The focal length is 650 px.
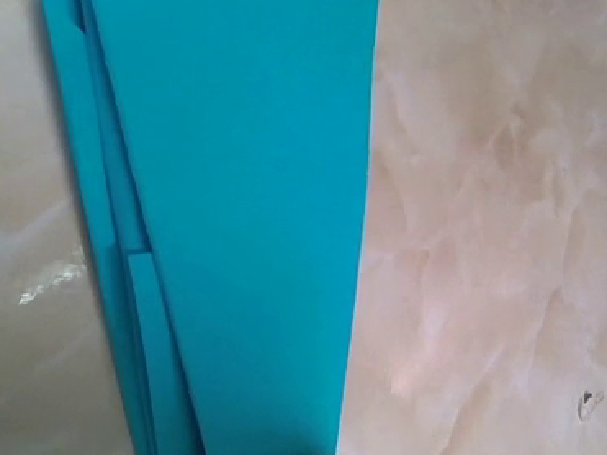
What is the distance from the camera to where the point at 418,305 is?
117 mm

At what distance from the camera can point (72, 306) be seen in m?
0.078

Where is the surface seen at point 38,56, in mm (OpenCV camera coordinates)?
(-32, -20, 80)

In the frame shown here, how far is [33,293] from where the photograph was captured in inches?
2.97

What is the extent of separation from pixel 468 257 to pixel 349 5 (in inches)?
2.11

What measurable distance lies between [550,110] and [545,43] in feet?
0.057

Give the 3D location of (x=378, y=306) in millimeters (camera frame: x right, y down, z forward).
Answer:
(13, 14, 111)

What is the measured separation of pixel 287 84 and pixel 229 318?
0.037 meters

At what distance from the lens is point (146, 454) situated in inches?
3.19

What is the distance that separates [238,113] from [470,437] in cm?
7.6

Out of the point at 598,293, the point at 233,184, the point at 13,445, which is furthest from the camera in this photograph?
the point at 598,293

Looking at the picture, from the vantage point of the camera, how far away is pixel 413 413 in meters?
0.113

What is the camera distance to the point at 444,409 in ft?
0.388

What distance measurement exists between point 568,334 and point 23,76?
0.128m

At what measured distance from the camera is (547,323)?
145 millimetres

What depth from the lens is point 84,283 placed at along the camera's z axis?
7.9 cm

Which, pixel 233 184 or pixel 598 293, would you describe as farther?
pixel 598 293

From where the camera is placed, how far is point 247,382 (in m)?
0.089

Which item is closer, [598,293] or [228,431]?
[228,431]

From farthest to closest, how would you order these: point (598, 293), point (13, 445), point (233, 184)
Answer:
point (598, 293) > point (233, 184) > point (13, 445)

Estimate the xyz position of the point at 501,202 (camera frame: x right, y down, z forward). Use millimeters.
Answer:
(43, -5, 138)
